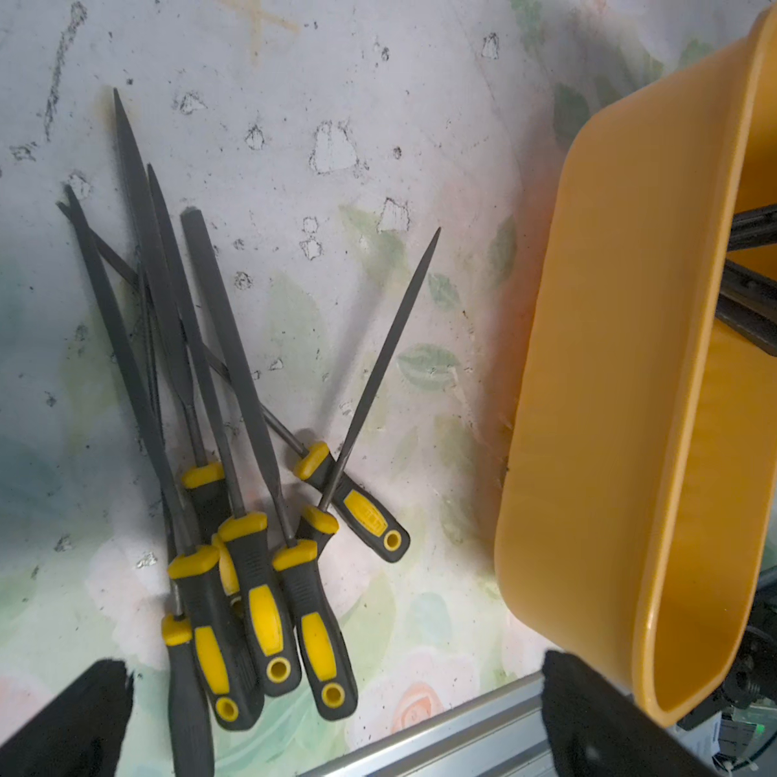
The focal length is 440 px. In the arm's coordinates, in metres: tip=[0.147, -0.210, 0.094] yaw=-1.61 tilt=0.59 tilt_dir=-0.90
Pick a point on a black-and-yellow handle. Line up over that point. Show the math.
Black-and-yellow handle: pixel (324, 651)
Going straight down, the gripper lands at: (256, 547)
Gap right in the image ≈ 0.020 m
Gap up in the image ≈ -0.035 m
Image right, in the arm's axes = (cos(yaw), sin(yaw)) = (cos(-1.61), sin(-1.61)) = (-0.039, -0.999)
Image up, in the arm's axes = (-sin(yaw), cos(yaw)) = (0.999, -0.039)
Move = gap right × image right + gap up × image up = 0.020 × (-0.039, -0.999) + (-0.035) × (0.999, -0.039) = (-0.036, -0.019) m
Target = tip + move = (0.147, -0.210) + (-0.036, -0.019) = (0.111, -0.229) m
Distance to move = √((-0.036)² + (-0.019)²) = 0.041 m
Lined up before the move (within 0.02 m)? 0.041 ≥ 0.02, so no
